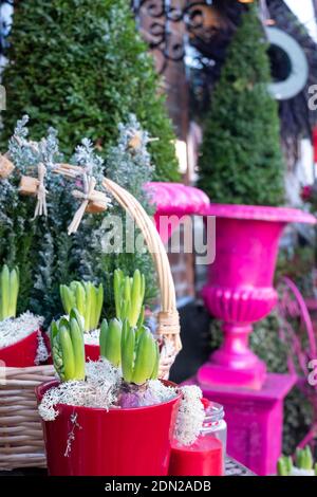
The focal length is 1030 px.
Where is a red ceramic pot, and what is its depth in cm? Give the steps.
Pixel: (109, 439)
Edge pixels: (44, 440), (171, 438)
Apparent span = √((171 − 44)² + (440 − 438)²) = 127 px
Actual span ≈ 14.7 cm
Distance from the camera = focal length × actual span ÷ apparent span = 1030 × 14.7 ÷ 127 = 119.2 cm
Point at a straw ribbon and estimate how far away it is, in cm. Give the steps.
Pixel: (85, 202)
Edge pixels: (71, 234), (91, 177)
Apparent span = √((91 − 71)² + (234 − 177)²) = 60 px
Actual span ≈ 8.7 cm
Distance from the camera = focal length × actual span ÷ apparent span = 1030 × 8.7 ÷ 60 = 149.3 cm
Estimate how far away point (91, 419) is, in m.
1.178
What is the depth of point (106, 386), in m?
1.206
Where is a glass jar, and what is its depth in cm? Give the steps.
Pixel: (203, 447)
Edge pixels: (187, 475), (223, 409)
Apparent span = √((223 − 187)² + (475 − 409)²) = 75 px
Actual span ≈ 9.3 cm
Distance from the camera = focal length × actual span ÷ apparent span = 1030 × 9.3 ÷ 75 = 127.7 cm
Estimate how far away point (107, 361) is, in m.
1.247
